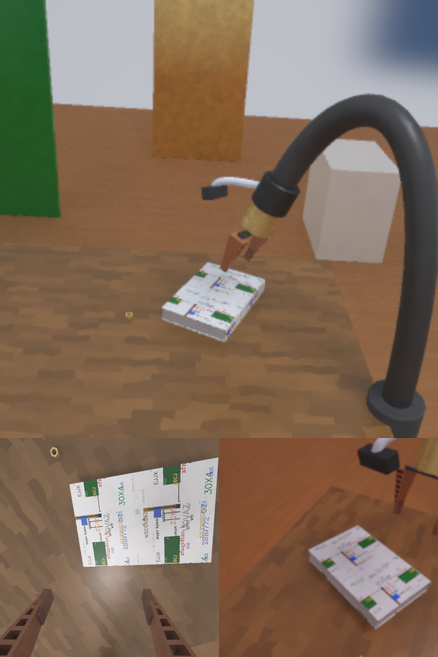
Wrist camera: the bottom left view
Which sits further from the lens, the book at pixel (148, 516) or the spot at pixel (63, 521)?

The spot at pixel (63, 521)

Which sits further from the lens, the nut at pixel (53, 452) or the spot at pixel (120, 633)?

The spot at pixel (120, 633)

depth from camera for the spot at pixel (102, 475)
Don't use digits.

Twenty-two centimetres

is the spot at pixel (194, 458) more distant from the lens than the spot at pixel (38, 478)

No

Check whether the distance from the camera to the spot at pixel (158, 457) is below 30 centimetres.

Yes

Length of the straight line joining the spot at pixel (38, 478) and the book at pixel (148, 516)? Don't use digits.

Twenty centimetres

